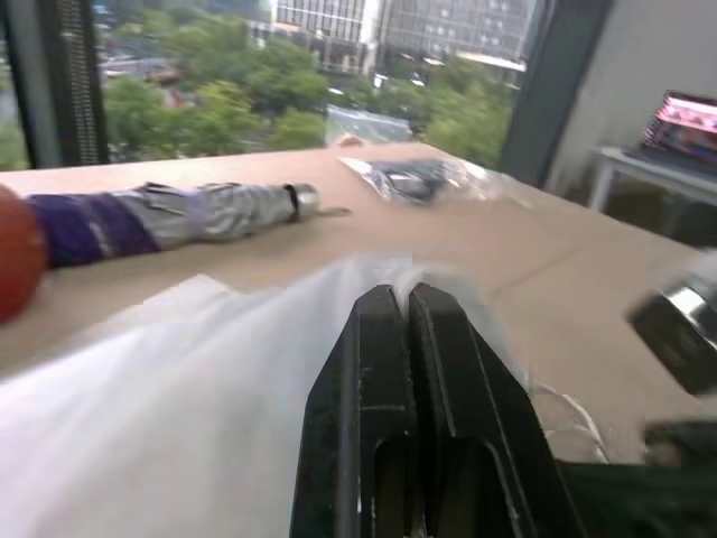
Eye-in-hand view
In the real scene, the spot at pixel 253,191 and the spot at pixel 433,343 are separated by 33.6 centimeters, point to point.
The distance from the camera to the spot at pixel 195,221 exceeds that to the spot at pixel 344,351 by 26.1 centimeters.
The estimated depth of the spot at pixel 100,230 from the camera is 29.5 centimeters.
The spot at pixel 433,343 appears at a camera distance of 7.0 centimeters.
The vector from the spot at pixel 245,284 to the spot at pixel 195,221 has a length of 6.2 centimeters.
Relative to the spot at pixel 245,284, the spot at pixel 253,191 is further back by 5.6 centimeters.
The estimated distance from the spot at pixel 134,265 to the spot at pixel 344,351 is 29.9 centimeters.
